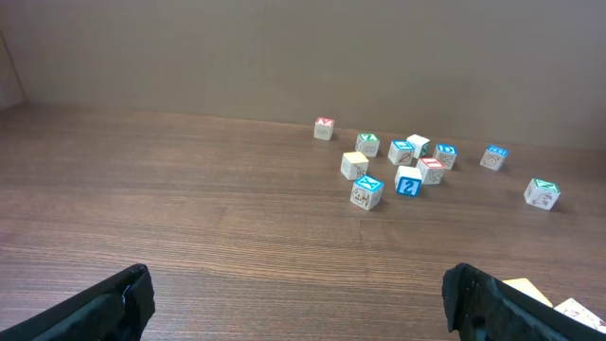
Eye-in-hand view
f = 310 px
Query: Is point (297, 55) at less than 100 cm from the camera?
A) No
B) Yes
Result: B)
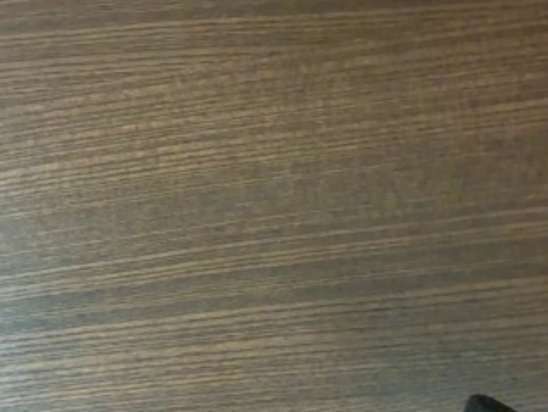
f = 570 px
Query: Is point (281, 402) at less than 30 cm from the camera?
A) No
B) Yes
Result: B)
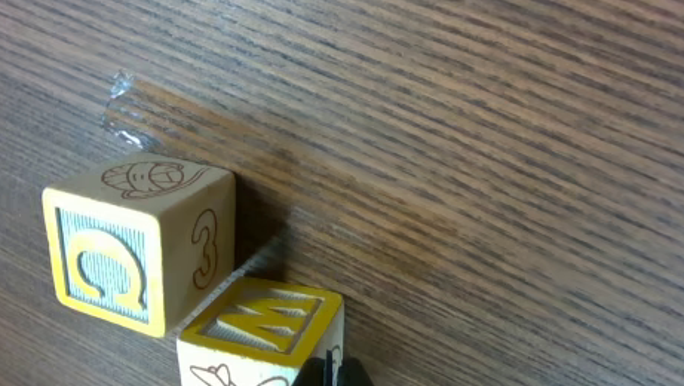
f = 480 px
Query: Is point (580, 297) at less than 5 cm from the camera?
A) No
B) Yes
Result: A)
